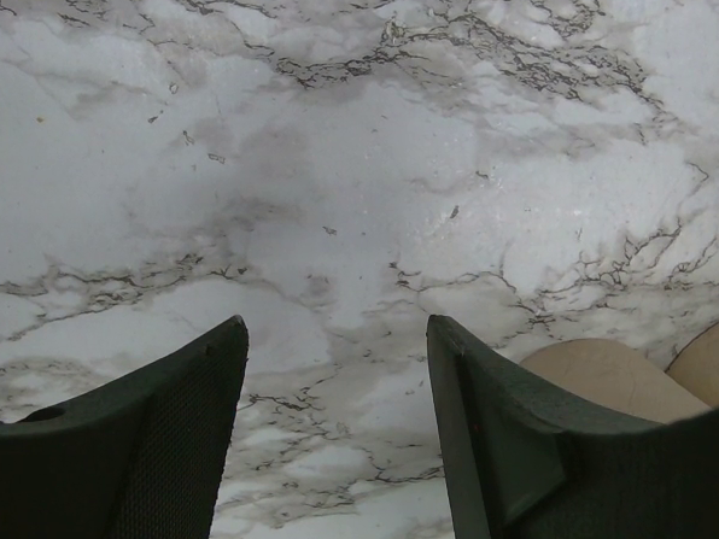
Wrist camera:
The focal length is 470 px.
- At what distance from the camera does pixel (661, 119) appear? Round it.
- Around 8 inches.
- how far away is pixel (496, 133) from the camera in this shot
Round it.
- Around 8 inches.
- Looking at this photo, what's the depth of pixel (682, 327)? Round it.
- Around 10 inches.
